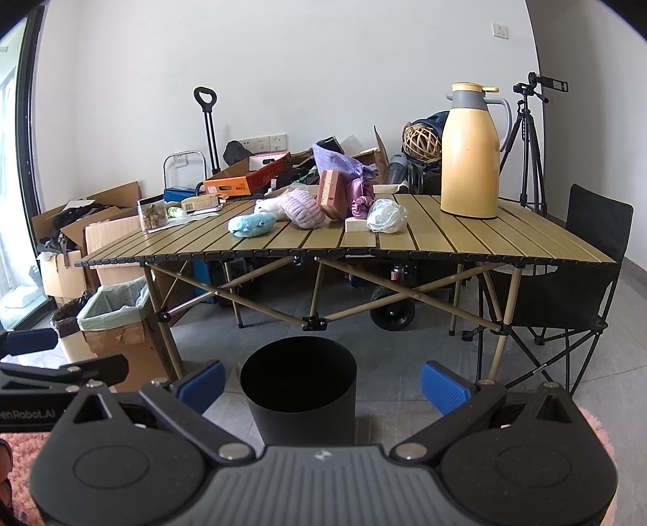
Which is closer to the camera if you compare the black folding chair at (582, 278) and the tripod at (530, 134)? Answer in a sentence.
Answer:
The black folding chair is closer.
Give the depth of the spot at pixel (295, 128) relative to the camera. Measure in metres. Answer in a sentence.
Answer:
The spot at pixel (295, 128) sits about 1.35 m away.
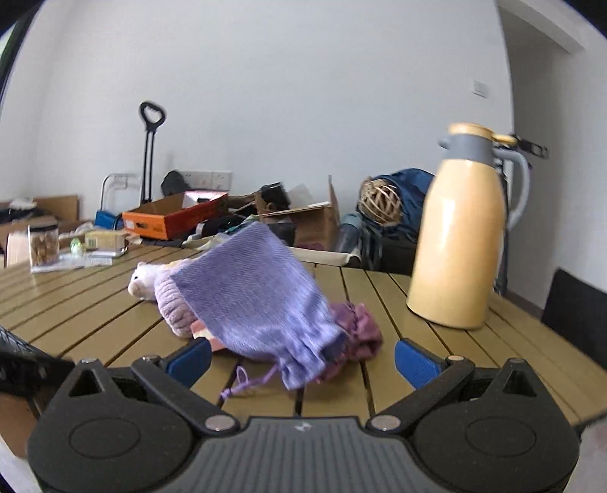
Which is closer to the camera if you compare the purple pouch at (262, 300) and the spot at pixel (420, 286)? Answer in a sentence.
Answer:
The purple pouch at (262, 300) is closer.
Give the depth of the spot at pixel (356, 183) relative to the camera. Measure in metres. Answer in a sentence.
Answer:
The spot at pixel (356, 183) sits about 1.18 m away.
